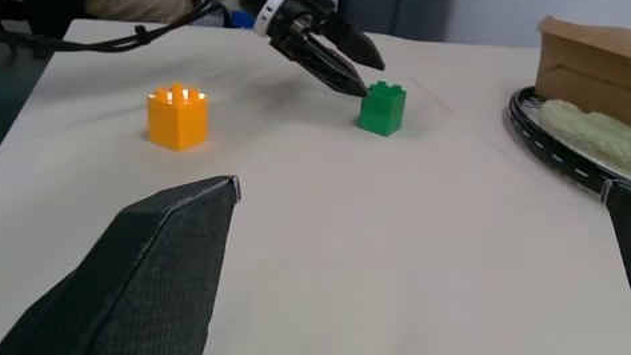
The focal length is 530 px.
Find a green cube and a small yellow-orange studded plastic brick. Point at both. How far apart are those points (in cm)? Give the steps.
Green cube: at (383, 108), depth: about 45.0 cm
Small yellow-orange studded plastic brick: at (178, 110), depth: about 36.0 cm
Gap in the image plane: about 14.0 cm
Depth gap = 45.0 - 36.0 = 9.0 cm
Total distance = sqrt(gap in the image plane^2 + depth gap^2) = sqrt(14.0^2 + 9.0^2) = 16.6 cm
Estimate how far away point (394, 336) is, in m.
0.240
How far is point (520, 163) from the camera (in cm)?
45.1
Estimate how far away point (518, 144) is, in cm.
49.0
